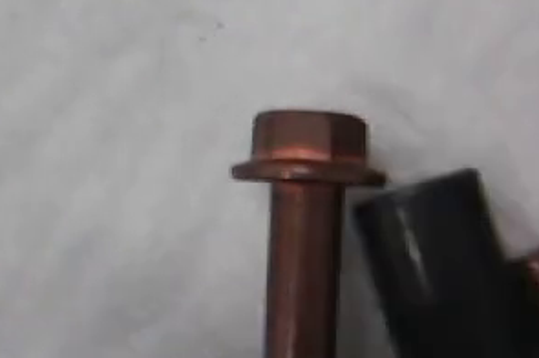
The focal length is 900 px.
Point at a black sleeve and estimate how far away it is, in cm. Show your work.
Location: (443, 307)
Edge pixels: (388, 326), (510, 288)
Size in the image = √((510 − 388)² + (326 − 288)²) = 128 px
Physical size ≈ 1.7 cm
Distance from the camera = focal length × physical size / size in the image = 900 × 1.7 / 128 = 12.0 cm
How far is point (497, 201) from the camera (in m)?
0.126
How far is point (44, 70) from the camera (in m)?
0.136
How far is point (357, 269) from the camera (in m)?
0.127
